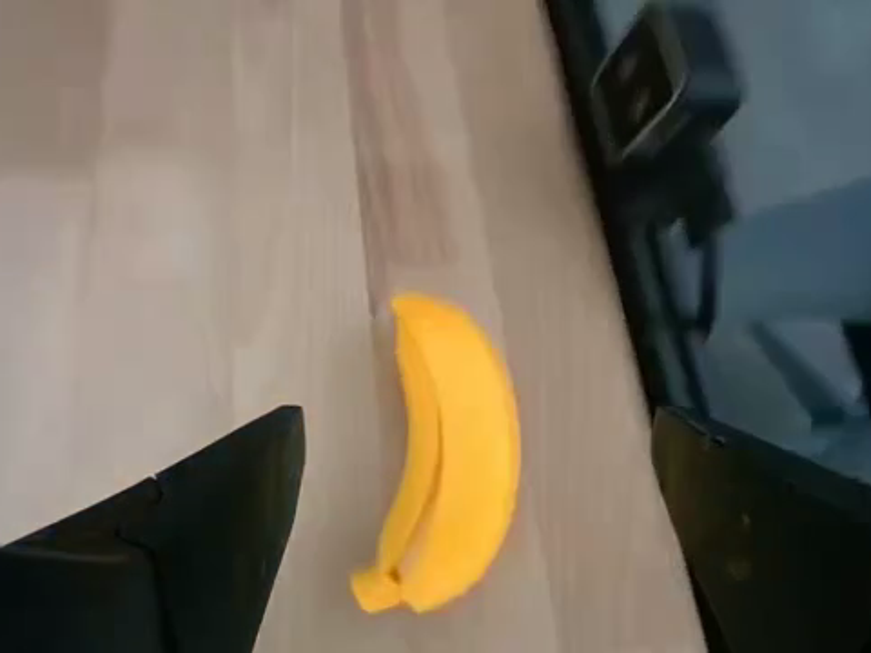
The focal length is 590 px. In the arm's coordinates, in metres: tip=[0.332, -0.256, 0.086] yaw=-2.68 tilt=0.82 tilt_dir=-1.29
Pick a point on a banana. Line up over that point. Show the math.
Banana: at (447, 523)
Going straight down, the gripper lands at: (414, 487)
Gap right in the image ≈ 0.007 m
Gap up in the image ≈ -0.010 m
Image right, in the arm's axes = (cos(yaw), sin(yaw)) = (cos(-2.68), sin(-2.68)) = (-0.895, -0.445)
Image up, in the arm's axes = (-sin(yaw), cos(yaw)) = (0.445, -0.895)
Move = gap right · image right + gap up · image up = 0.007 · (-0.895, -0.445) + (-0.010) · (0.445, -0.895) = (-0.011, 0.006) m
Target = tip + move = (0.332, -0.256) + (-0.011, 0.006) = (0.321, -0.250) m
Length of the move = √((-0.011)² + 0.006²) = 0.013 m
Lined up before moving (within 0.02 m)? 0.013 < 0.02, so yes
